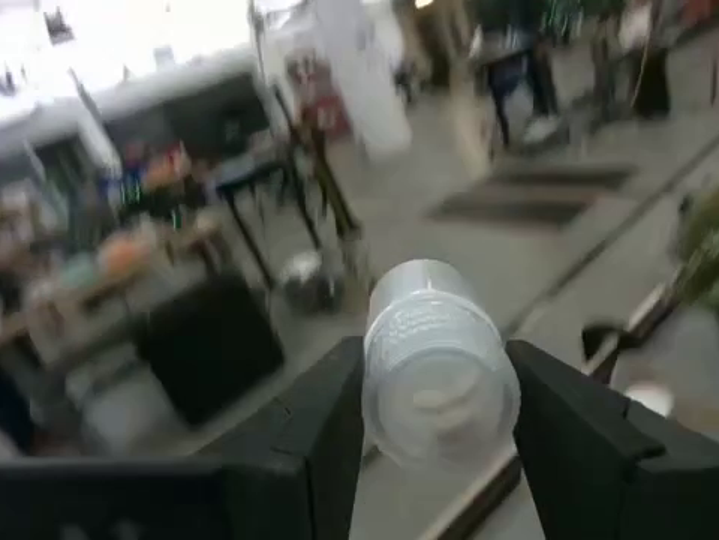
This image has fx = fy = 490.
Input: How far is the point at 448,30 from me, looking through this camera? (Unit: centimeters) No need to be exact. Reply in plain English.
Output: The range from the camera to the point at 448,30 is 550 centimeters.
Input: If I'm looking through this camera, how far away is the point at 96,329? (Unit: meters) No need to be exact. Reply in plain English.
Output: The point at 96,329 appears at a camera distance of 2.61 meters.
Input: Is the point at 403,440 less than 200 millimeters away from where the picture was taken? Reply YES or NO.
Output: YES.
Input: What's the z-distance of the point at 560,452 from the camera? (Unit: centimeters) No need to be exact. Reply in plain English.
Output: Along the camera's viewing axis, the point at 560,452 is 8 centimeters out.
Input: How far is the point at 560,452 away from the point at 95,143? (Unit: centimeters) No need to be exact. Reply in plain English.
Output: The estimated distance from the point at 95,143 to the point at 560,452 is 450 centimeters.
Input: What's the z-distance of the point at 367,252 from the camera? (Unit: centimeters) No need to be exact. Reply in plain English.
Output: The camera is separated from the point at 367,252 by 372 centimeters.
